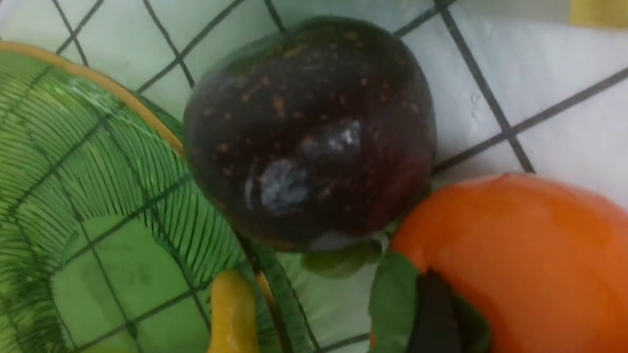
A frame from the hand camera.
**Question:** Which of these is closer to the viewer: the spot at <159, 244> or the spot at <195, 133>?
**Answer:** The spot at <195, 133> is in front.

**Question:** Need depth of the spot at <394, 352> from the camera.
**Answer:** About 110 mm from the camera.

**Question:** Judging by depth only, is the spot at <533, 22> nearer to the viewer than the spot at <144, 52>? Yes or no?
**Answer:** yes

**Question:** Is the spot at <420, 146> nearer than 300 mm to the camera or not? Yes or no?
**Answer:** yes

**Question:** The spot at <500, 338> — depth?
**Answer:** Roughly 95 mm.

